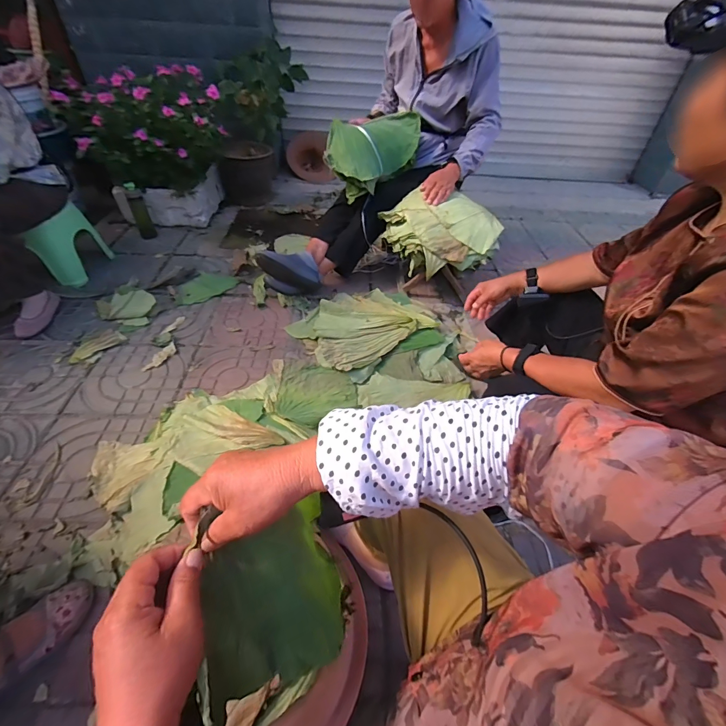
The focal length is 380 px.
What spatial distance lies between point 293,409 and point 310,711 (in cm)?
65.8

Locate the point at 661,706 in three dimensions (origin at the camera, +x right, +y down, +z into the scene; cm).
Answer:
(15.4, 17.7, 19.4)

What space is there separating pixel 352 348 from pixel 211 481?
3.272 feet

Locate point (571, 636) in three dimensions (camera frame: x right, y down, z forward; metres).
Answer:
(0.153, 0.201, 0.276)

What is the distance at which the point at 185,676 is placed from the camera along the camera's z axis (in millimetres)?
275

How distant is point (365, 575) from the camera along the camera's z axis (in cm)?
82.8

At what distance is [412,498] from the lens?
34.0 centimetres

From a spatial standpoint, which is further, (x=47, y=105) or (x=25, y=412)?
(x=47, y=105)

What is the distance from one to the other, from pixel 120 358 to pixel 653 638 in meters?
1.469

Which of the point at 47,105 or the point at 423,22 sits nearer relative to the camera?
the point at 423,22

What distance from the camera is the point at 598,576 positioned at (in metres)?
0.244

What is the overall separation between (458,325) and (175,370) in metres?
1.071

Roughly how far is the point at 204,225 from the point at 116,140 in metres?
0.500

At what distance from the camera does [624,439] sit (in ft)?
0.817

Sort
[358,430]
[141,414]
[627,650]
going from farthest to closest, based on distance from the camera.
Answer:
[141,414], [358,430], [627,650]

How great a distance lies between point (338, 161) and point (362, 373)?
782 mm

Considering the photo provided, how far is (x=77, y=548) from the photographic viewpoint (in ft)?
2.779

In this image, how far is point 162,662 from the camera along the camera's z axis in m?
0.263

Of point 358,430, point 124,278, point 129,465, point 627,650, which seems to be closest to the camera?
point 627,650

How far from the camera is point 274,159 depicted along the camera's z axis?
2342 mm

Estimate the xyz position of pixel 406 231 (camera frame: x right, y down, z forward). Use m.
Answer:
(0.161, -0.487, 1.385)

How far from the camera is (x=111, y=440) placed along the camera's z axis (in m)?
1.052

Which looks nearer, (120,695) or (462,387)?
(120,695)
